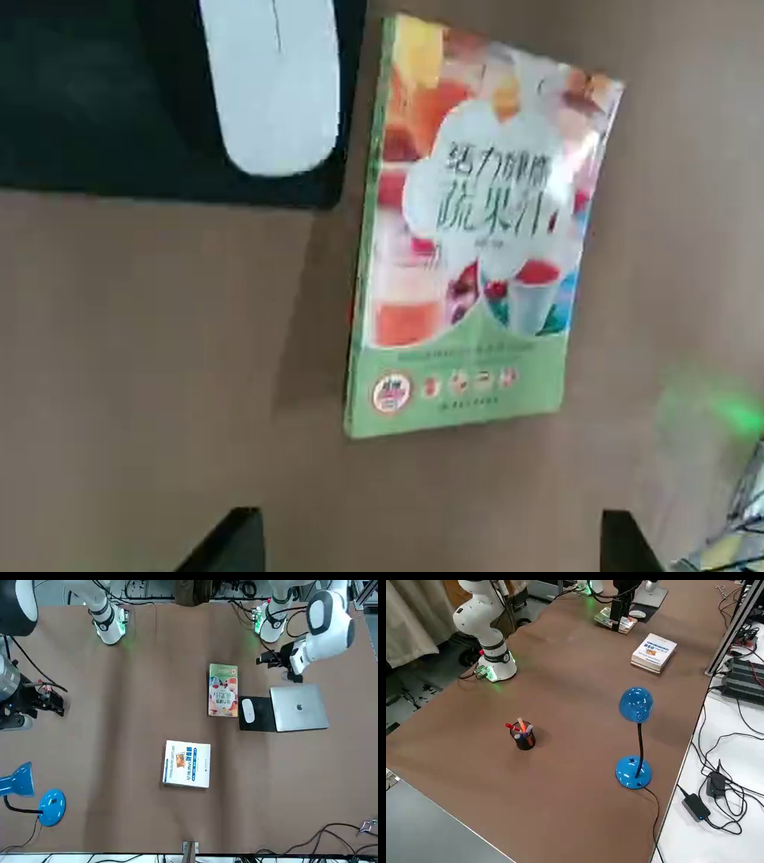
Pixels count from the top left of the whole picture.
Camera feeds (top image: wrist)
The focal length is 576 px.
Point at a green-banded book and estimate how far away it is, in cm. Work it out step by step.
Pixel: (471, 236)
Edge pixels: (459, 424), (505, 44)
Size in the image = √((505 - 459)² + (424 - 44)²) = 383 px
True size ≈ 24.3 cm
Depth = focal length · true size / size in the image = 576 · 24.3 / 383 = 36.5 cm
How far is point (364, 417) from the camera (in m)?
0.355
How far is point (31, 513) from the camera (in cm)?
29.3
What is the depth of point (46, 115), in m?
0.230
